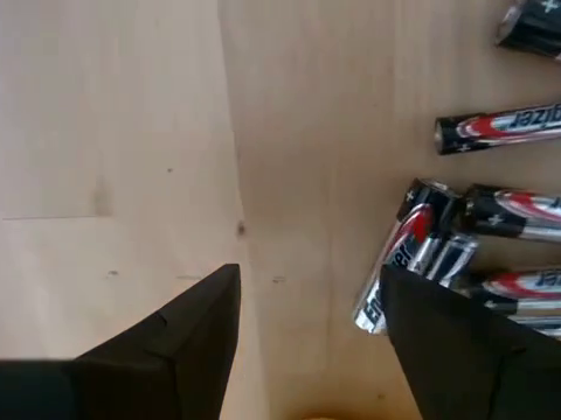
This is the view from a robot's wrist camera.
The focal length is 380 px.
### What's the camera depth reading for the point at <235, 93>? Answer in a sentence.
From where the picture was taken, the point at <235, 93> is about 11.1cm away.

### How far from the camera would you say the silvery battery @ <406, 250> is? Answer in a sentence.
From the look of it, the silvery battery @ <406, 250> is 11.1cm from the camera.

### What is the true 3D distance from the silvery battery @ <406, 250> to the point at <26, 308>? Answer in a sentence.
The distance of the silvery battery @ <406, 250> from the point at <26, 308> is about 14.6cm.

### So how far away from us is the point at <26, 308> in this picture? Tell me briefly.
The point at <26, 308> appears at a camera distance of 15.0cm.

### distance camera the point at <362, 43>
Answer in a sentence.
From the viewpoint of this photo, the point at <362, 43> is 10.1cm away.

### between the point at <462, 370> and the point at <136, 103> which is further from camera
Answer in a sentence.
Of the pair the point at <462, 370> and the point at <136, 103>, the one farther out is the point at <136, 103>.

